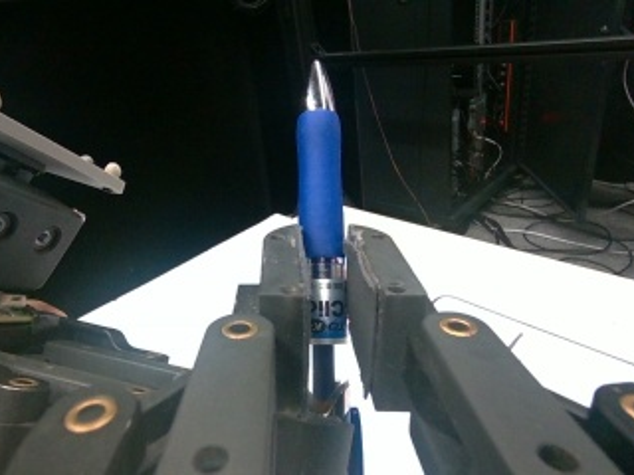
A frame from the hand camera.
1. Am I right that the surface at x=551, y=317 is closer to the camera than the surface at x=567, y=20, or not? Write 1 for yes and 0 for no.
1
2. Of the surface at x=365, y=48 and the surface at x=482, y=214, which is a longer way from the camera?
surface at x=482, y=214
3. Length of the straight line joining the surface at x=567, y=20 and the surface at x=482, y=214? Report lengths in metres. Just the number.
0.73
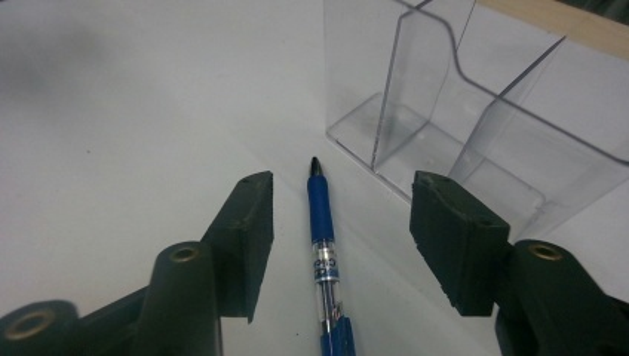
4. Am I right that the surface at x=224, y=217 is closer to the camera than the surface at x=198, y=67, or not? Write 1 for yes and 0 for no.
1
5. Of the surface at x=80, y=146 and the surface at x=438, y=303, which is a longer way from the camera?
surface at x=80, y=146
6. Length of the straight line joining the surface at x=438, y=303 and the surface at x=224, y=217? Report lengths in metres. Just the number.
0.12
